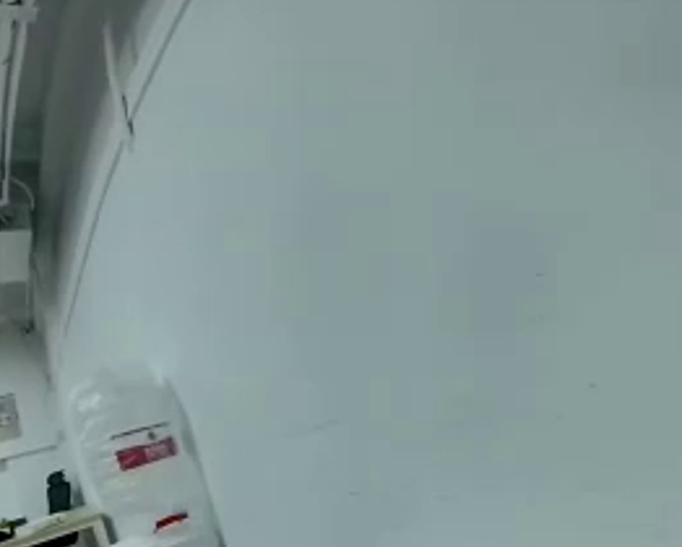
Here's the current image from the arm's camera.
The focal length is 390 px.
the spot at column 42, row 392 depth (from camera): 155.0 in.
nearer item, the spot at column 300, row 527 vs the spot at column 19, row 235: The spot at column 300, row 527.
the spot at column 6, row 311 distance to camera: 146.7 in.
distance from the spot at column 365, row 501 to the spot at column 605, row 378: 14.9 in.
lens-to-spot at column 420, row 371 distance: 18.7 in.
front-most of the spot at column 365, row 501, the spot at column 605, row 378: The spot at column 605, row 378.
direct distance the spot at column 6, row 311–the spot at column 420, row 371: 201.5 in.
